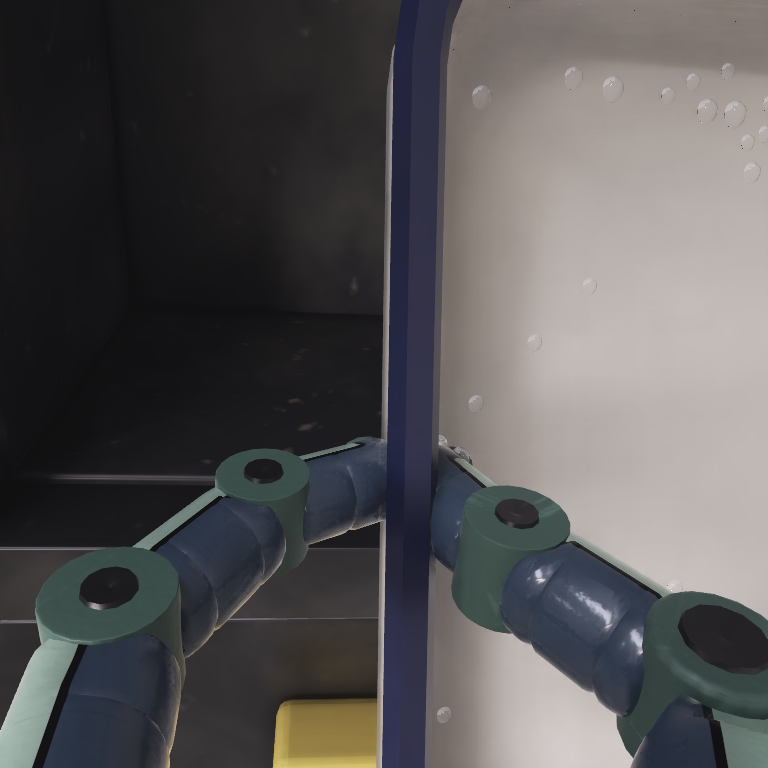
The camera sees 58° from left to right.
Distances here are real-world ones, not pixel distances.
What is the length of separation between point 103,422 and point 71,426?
0.01 meters

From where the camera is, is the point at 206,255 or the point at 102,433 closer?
the point at 102,433

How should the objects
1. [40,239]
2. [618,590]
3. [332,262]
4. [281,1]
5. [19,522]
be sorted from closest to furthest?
[618,590], [19,522], [40,239], [281,1], [332,262]

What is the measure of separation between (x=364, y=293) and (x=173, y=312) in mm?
107

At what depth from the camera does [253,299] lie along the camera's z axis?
15.41 inches

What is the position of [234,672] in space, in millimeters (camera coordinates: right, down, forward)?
(-52, 100, 243)

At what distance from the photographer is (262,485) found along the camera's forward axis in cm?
7.6

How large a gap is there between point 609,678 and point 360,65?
336 millimetres

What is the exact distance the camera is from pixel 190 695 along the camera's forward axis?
24.6cm

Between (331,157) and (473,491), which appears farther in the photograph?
(331,157)

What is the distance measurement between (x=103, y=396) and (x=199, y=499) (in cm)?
24.2

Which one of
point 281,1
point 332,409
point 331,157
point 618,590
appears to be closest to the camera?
point 618,590

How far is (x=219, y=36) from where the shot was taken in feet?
1.09

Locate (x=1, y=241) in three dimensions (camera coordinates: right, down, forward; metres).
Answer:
(-0.124, -0.046, 0.226)

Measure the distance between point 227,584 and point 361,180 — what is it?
1.069ft

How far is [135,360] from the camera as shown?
32.9 cm

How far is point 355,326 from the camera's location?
1.270ft

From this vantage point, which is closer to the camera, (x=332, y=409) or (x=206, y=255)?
(x=332, y=409)

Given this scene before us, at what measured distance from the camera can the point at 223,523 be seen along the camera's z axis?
0.07 m

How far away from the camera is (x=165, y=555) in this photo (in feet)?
0.21

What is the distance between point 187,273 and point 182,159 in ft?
0.20

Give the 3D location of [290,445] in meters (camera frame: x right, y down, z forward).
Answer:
(-0.036, 0.024, 0.270)

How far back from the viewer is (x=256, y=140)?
0.35m
